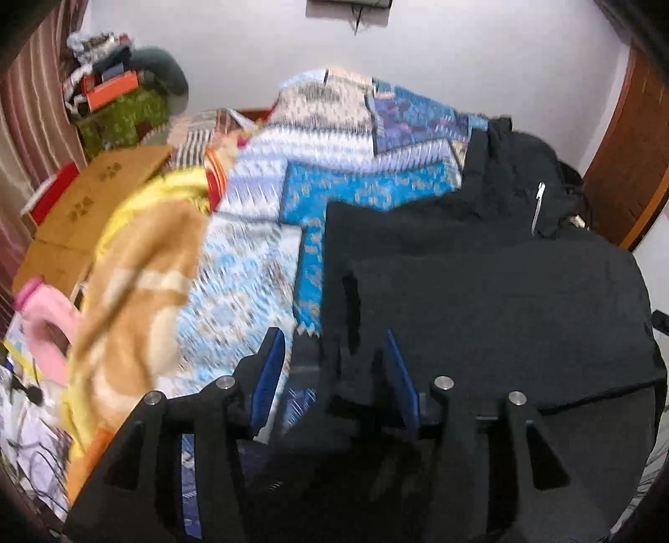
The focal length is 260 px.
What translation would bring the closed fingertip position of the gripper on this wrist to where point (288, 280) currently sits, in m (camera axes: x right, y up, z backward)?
(-0.050, 0.023, -0.138)

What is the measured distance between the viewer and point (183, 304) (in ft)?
0.740

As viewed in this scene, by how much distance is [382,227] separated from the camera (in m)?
0.259

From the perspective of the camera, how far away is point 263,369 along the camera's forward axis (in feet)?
0.289

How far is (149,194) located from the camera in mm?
259

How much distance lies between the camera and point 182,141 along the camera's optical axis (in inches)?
26.52

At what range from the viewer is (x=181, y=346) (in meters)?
0.207

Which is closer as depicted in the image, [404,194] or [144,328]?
[144,328]

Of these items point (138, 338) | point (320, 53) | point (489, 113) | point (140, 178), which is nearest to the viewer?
point (138, 338)

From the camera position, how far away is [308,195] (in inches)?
13.04

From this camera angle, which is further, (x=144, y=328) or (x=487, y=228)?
(x=487, y=228)

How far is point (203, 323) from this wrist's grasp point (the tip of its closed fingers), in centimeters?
15.4

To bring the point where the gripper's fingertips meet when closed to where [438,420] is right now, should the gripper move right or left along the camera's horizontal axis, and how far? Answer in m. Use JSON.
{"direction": "right", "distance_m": 0.031}

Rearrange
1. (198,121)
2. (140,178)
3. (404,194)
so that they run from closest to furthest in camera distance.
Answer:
(404,194) → (140,178) → (198,121)

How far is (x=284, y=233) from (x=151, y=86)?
141.3 centimetres

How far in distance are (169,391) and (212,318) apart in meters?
0.084

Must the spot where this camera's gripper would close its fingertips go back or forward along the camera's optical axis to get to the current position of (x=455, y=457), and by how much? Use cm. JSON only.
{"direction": "back", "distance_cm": 8.2}

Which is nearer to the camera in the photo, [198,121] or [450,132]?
[450,132]

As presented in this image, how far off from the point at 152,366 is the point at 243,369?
0.185 m

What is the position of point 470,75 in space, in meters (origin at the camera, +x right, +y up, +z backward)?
(0.772, 1.108, -0.996)

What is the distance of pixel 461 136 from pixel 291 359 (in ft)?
1.455

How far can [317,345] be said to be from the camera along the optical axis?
0.234 metres

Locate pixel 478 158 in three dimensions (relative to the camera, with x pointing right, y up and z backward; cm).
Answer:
(20.4, 16.0, -30.1)

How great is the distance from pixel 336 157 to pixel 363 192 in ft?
0.276

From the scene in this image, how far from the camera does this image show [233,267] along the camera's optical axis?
0.265 meters

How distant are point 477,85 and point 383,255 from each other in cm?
154.2

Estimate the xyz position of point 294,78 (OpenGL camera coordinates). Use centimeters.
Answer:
(-10.6, 48.9, -51.8)
